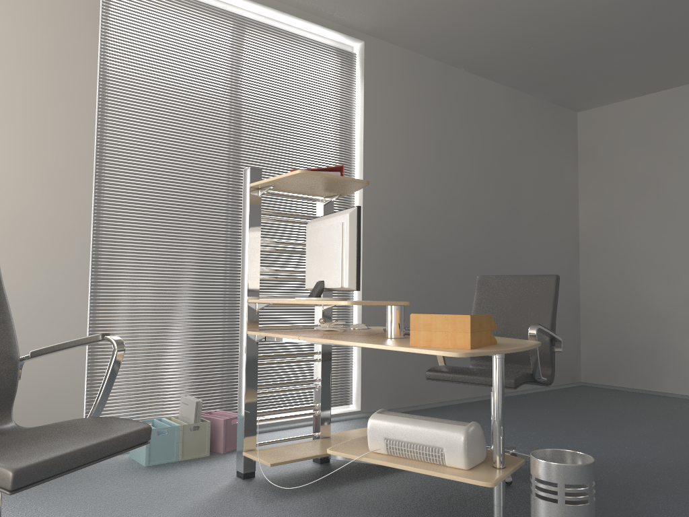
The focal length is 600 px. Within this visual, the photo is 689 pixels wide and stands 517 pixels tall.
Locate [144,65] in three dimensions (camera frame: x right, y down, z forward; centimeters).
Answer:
(-123, -119, 368)

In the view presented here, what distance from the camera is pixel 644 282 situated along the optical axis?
5969 mm

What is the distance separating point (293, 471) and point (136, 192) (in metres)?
1.88

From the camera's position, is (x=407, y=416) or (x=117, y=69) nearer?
(x=407, y=416)

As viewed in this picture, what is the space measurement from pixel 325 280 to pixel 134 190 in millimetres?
1531

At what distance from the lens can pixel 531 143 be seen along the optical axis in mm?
6065

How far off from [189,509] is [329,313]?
4.06ft

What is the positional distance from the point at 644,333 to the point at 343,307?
10.9 feet

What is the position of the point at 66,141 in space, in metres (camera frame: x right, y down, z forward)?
(-1.54, -0.65, 3.31)

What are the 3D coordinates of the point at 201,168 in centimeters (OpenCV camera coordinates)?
(-93, -58, 388)

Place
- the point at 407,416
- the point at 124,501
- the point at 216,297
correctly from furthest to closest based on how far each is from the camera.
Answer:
1. the point at 216,297
2. the point at 124,501
3. the point at 407,416

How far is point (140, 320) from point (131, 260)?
1.19ft

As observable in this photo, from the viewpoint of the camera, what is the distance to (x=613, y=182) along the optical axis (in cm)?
627

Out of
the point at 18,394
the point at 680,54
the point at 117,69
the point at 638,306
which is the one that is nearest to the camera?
the point at 18,394

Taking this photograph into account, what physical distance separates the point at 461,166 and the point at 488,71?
3.05 feet

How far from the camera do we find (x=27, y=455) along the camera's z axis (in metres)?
1.33

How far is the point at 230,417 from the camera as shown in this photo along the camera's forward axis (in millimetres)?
3598

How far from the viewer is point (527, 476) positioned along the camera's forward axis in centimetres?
305

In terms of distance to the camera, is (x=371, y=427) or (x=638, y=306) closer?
(x=371, y=427)

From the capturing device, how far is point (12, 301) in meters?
3.11

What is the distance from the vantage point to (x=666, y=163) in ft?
19.2

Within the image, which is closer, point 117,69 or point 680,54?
point 117,69

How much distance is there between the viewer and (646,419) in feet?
15.0
